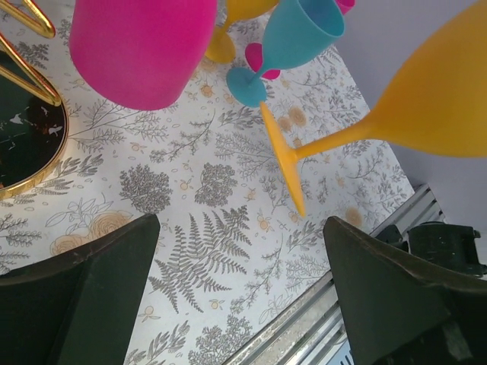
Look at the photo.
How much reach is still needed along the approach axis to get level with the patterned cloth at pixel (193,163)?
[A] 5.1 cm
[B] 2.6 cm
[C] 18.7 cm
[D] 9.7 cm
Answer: C
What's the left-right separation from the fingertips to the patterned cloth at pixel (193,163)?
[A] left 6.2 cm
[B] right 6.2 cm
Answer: A
